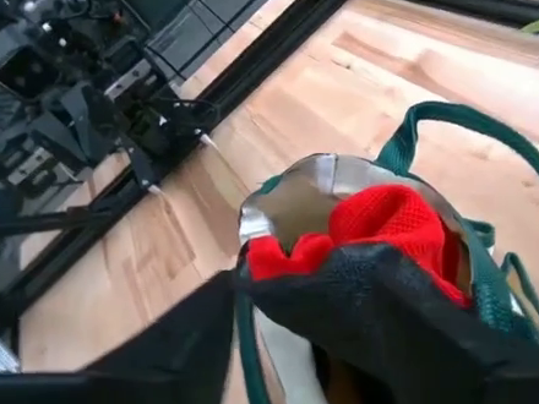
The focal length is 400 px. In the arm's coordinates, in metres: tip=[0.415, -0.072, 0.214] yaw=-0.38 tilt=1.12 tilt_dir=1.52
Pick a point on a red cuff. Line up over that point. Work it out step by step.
Red cuff: at (392, 219)
Spot straight below the gripper: (346, 316)
Error right in the image ≈ 0.016 m
Error up in the image ≈ 0.044 m
Image right, in the arm's axes = (cos(yaw), sin(yaw)) = (cos(-0.38), sin(-0.38)) = (0.929, -0.371)
Image up, in the arm's axes = (-sin(yaw), cos(yaw)) = (0.371, 0.929)
Move = error right · image right + error up · image up = 0.016 · (0.929, -0.371) + 0.044 · (0.371, 0.929) = (0.031, 0.035) m
Target = tip + move = (0.415, -0.072) + (0.031, 0.035) = (0.446, -0.037) m
Length of the move = √(0.031² + 0.035²) = 0.047 m
Already lined up (within 0.02 m)? 0.047 ≥ 0.02, so no
